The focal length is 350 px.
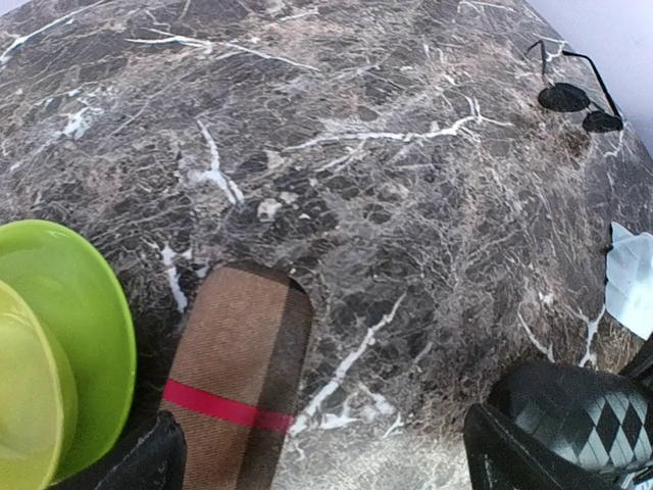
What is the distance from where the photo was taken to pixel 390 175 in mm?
239

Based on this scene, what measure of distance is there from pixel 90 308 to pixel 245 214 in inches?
4.19

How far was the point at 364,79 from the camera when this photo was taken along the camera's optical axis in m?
0.268

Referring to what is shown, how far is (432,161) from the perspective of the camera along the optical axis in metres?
0.252

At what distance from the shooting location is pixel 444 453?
183 mm

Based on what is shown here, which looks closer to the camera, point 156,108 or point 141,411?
point 141,411

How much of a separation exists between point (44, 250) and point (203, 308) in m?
0.110

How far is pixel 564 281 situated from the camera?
0.247m

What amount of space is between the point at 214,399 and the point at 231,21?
0.973ft

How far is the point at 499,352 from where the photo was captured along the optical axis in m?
0.213

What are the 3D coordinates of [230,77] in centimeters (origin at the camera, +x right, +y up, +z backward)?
(-6.7, 12.9, -24.0)

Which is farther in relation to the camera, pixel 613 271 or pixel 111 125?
pixel 613 271

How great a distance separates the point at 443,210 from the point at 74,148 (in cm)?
26.5

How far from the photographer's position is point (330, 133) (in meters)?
0.240

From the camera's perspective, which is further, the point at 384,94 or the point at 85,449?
the point at 384,94

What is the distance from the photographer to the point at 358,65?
0.272m

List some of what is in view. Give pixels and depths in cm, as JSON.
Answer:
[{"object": "brown striped case", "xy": [241, 377], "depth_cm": 14.3}, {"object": "sunglasses", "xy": [578, 97], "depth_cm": 28.3}]

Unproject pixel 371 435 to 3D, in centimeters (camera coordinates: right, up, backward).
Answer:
(3.1, -10.8, -18.0)
